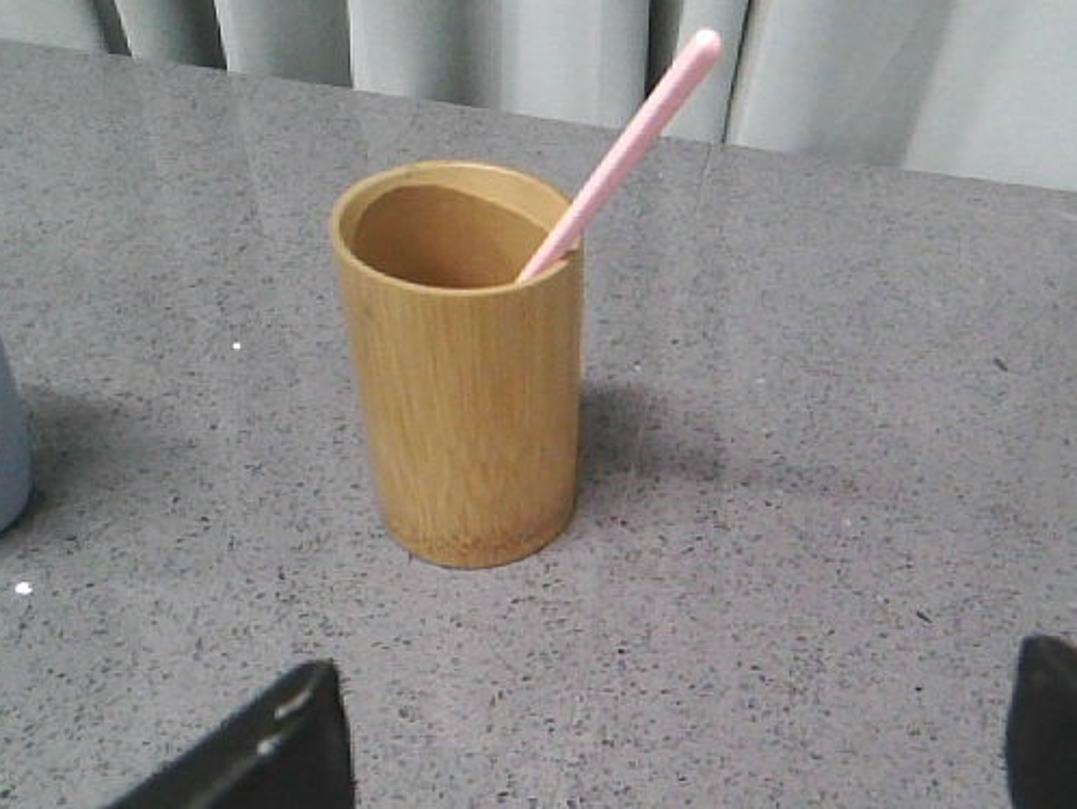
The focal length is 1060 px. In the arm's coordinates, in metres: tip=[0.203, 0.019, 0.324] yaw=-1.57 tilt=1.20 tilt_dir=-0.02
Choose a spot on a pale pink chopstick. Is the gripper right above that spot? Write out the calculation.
Pale pink chopstick: pixel (701, 52)
Where the gripper would land: below the picture
Error right in the picture ≈ 0.005 m
Error up in the picture ≈ 0.199 m
Picture right, in the arm's axes = (cos(yaw), sin(yaw)) = (cos(-1.57), sin(-1.57)) = (0.001, -1.000)
Picture up, in the arm's axes = (-sin(yaw), cos(yaw)) = (1.000, 0.001)
Move = error right × picture right + error up × picture up = 0.005 × (0.001, -1.000) + 0.199 × (1.000, 0.001) = (0.199, -0.005) m
Target = tip + move = (0.203, 0.019) + (0.199, -0.005) = (0.402, 0.014) m
Length of the move = √(0.199² + (-0.005)²) = 0.199 m
Lined up (within 0.02 m)? 0.199 ≥ 0.02, so no
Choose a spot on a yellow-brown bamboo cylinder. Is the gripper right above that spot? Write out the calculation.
Yellow-brown bamboo cylinder: pixel (466, 353)
Where the gripper would land: below the picture
Error right in the picture ≈ -0.064 m
Error up in the picture ≈ 0.199 m
Picture right, in the arm's axes = (cos(yaw), sin(yaw)) = (cos(-1.57), sin(-1.57)) = (0.001, -1.000)
Picture up, in the arm's axes = (-sin(yaw), cos(yaw)) = (1.000, 0.001)
Move = error right × picture right + error up × picture up = -0.064 × (0.001, -1.000) + 0.199 × (1.000, 0.001) = (0.199, 0.064) m
Target = tip + move = (0.203, 0.019) + (0.199, 0.064) = (0.402, 0.083) m
Length of the move = √(0.199² + 0.064²) = 0.209 m
Lined up (within 0.02 m)? 0.209 ≥ 0.02, so no
